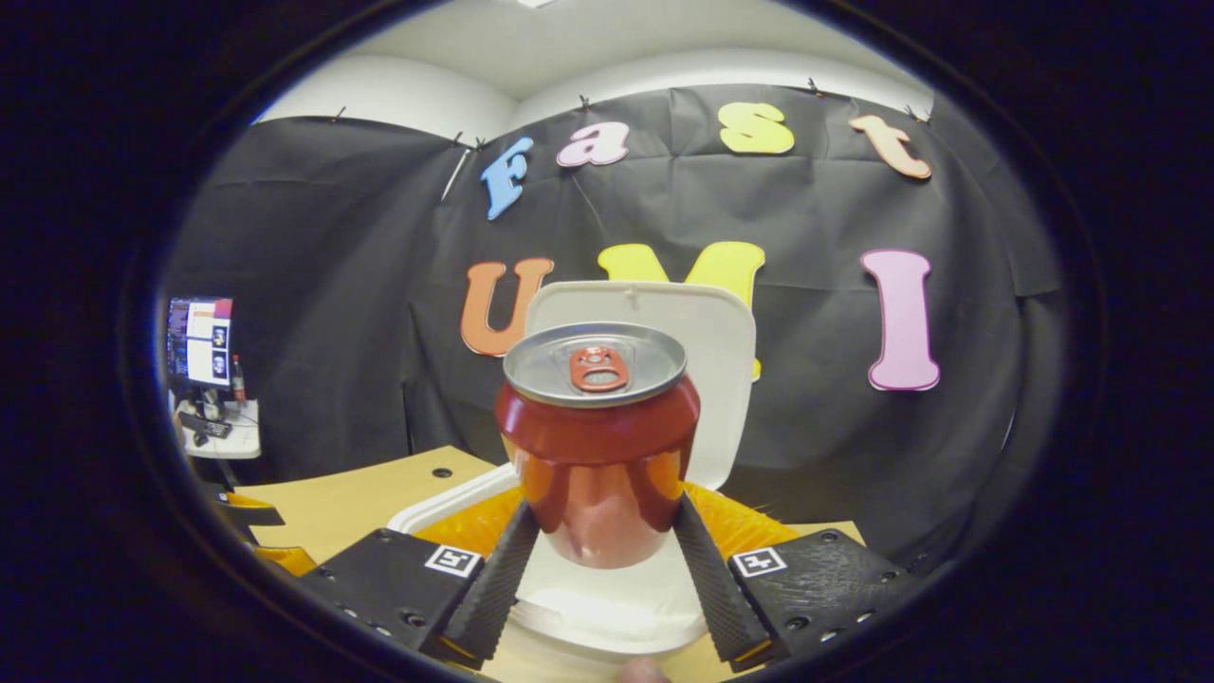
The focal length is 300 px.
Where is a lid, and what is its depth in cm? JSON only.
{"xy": [588, 363], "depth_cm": 8.8}
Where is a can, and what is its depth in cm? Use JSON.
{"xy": [596, 411], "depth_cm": 7.5}
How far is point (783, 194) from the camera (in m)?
0.47
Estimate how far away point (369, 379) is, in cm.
80.2
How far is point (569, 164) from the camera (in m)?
0.70
